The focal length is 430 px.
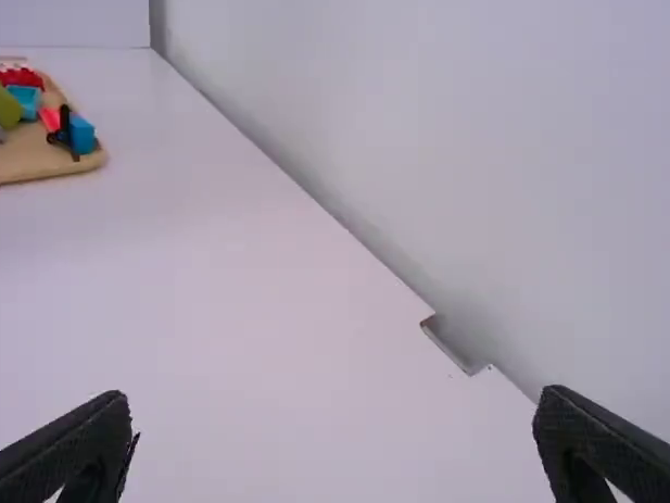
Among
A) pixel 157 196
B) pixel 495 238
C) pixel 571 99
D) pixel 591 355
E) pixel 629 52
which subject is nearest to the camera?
pixel 629 52

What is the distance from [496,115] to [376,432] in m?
0.265

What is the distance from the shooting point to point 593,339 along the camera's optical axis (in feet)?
1.074

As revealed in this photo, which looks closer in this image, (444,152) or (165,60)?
(444,152)

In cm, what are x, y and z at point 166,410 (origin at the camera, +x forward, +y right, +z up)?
(27.7, -11.1, -10.4)

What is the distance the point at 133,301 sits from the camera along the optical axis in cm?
33.8

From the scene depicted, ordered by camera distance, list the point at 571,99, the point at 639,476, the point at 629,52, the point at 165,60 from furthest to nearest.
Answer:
the point at 165,60 > the point at 571,99 > the point at 629,52 > the point at 639,476

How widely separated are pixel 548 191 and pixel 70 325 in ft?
1.230

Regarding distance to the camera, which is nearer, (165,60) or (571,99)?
(571,99)

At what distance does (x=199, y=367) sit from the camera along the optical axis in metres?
0.306

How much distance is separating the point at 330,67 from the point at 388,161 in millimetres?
132

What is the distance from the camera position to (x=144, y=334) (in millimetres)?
317

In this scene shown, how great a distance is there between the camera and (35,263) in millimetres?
345

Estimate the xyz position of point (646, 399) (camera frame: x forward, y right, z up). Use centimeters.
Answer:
(30.8, 22.7, -10.8)

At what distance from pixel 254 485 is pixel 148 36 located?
78.7 cm

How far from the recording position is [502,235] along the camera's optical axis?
1.204 feet

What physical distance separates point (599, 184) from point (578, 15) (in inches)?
4.58

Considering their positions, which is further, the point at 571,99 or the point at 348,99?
the point at 348,99

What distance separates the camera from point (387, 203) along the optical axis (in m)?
0.459

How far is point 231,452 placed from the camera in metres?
0.266

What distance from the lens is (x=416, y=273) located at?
44.7 centimetres

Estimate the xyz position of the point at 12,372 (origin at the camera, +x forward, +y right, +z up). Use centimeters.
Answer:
(27.3, -21.1, -7.9)

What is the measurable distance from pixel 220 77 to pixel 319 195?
0.283 meters
